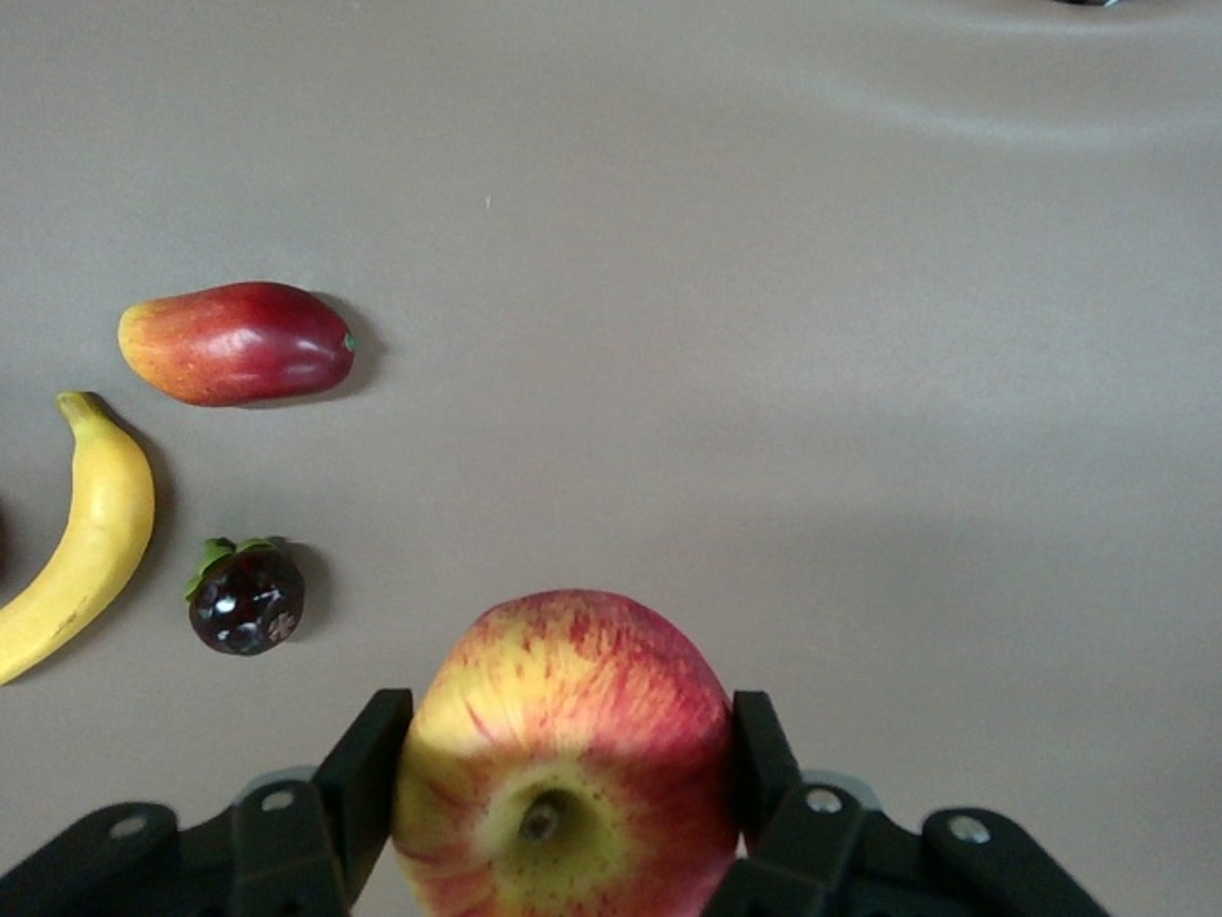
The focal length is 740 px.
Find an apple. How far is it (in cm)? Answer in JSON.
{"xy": [566, 763], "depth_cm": 12.1}
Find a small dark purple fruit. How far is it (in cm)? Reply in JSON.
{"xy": [249, 591], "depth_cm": 40.4}
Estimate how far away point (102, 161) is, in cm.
41.3
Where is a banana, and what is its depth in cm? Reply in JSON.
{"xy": [107, 530], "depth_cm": 40.8}
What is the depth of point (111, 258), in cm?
42.0
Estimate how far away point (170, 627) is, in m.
0.45
